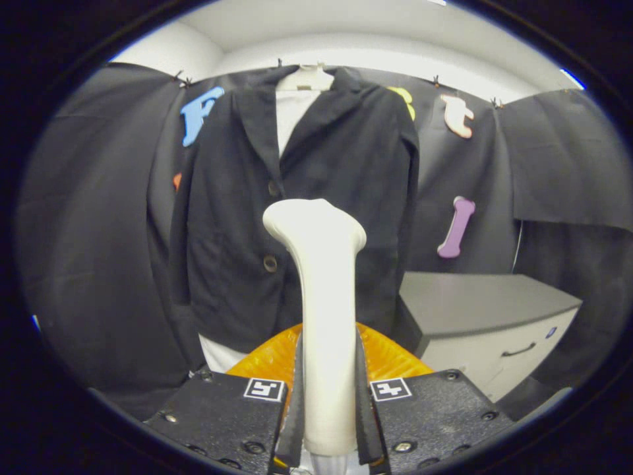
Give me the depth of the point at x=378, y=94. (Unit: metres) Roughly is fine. about 0.31 m
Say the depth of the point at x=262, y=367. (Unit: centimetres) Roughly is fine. about 8 cm
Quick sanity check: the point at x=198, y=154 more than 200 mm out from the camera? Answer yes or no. yes
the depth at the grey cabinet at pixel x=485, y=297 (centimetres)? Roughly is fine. about 35 cm
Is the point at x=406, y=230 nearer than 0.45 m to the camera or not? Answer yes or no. yes
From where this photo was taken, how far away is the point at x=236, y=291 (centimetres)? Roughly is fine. about 31 cm
